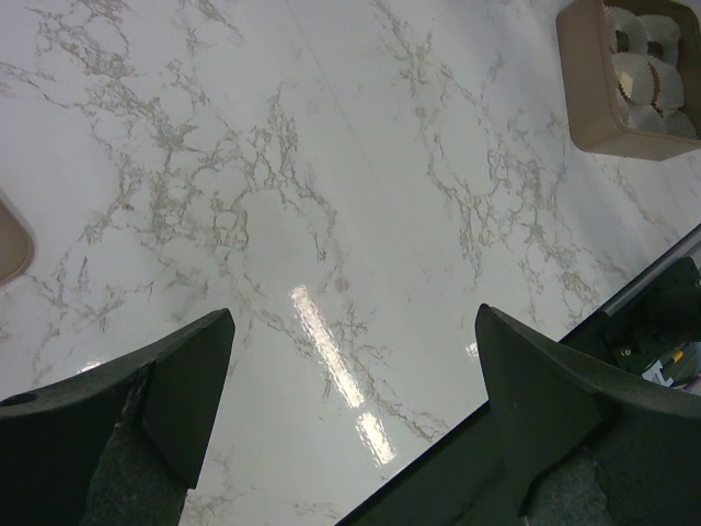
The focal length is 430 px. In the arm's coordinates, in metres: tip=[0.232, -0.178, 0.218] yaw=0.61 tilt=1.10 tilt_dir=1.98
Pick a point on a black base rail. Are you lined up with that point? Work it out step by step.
Black base rail: pixel (613, 329)
Where the gripper would land if lowered straight down: (259, 333)
Offset right in the image ≈ 0.394 m
Offset up in the image ≈ 0.007 m
Image right, in the arm's axes = (cos(yaw), sin(yaw)) = (cos(0.61), sin(0.61)) = (0.820, 0.573)
Image up, in the arm's axes = (-sin(yaw), cos(yaw)) = (-0.573, 0.820)
Move = offset right × image right + offset up × image up = 0.394 × (0.820, 0.573) + 0.007 × (-0.573, 0.820) = (0.319, 0.232) m
Goal = tip + move = (0.232, -0.178) + (0.319, 0.232) = (0.551, 0.054) m
Length of the move = √(0.319² + 0.232²) = 0.394 m
Lined up (within 0.02 m)? 0.394 ≥ 0.02, so no
